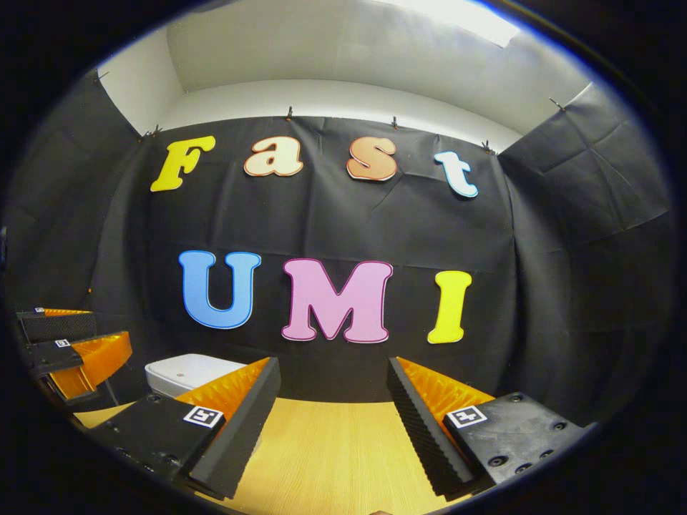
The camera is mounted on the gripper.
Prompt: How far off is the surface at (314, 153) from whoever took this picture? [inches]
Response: 32.8 in

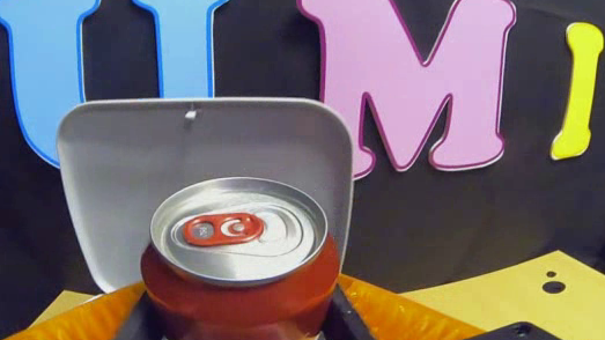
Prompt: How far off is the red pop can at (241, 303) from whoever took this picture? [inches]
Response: 3.9 in

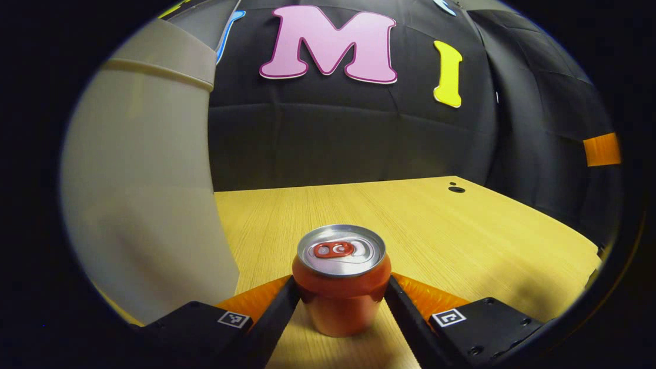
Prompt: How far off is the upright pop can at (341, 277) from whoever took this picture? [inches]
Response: 3.5 in

